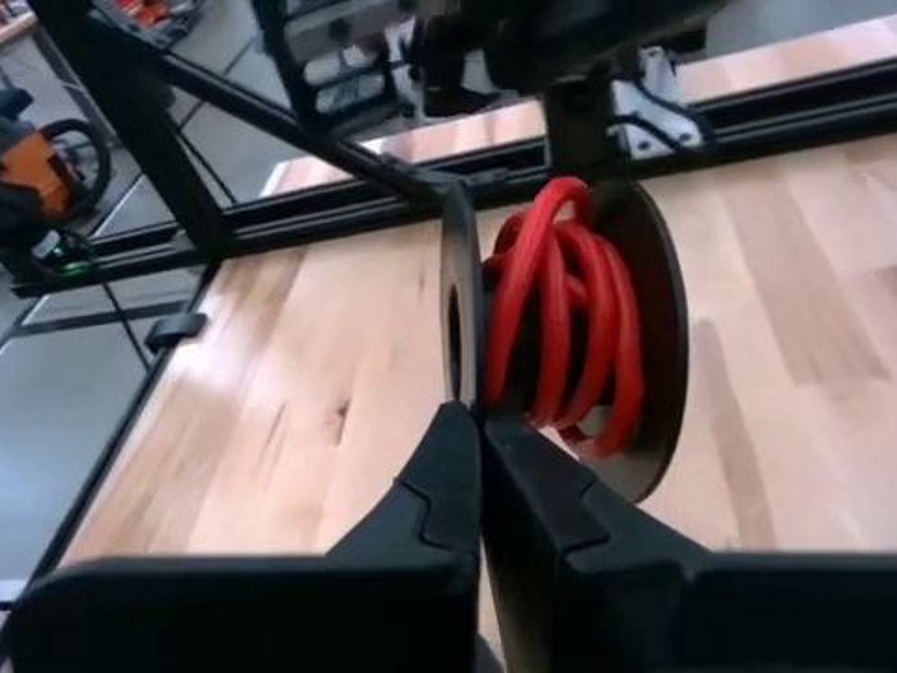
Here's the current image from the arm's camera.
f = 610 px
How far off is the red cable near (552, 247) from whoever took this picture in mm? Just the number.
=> 117
